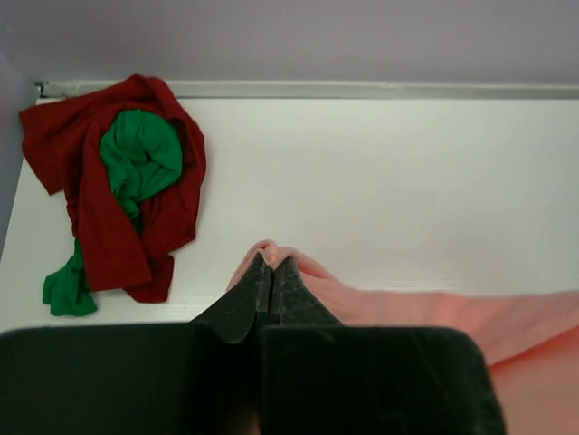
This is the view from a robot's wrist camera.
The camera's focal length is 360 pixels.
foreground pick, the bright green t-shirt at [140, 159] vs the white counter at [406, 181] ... The bright green t-shirt
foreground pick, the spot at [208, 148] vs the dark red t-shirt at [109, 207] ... The dark red t-shirt at [109, 207]
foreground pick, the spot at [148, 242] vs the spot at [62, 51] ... The spot at [148, 242]
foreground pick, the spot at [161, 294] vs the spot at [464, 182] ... The spot at [161, 294]
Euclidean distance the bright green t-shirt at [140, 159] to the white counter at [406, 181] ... 39.9 cm
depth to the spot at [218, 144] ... 57.2 cm
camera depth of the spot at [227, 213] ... 53.5 cm
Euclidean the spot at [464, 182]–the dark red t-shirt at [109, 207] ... 52.7 cm
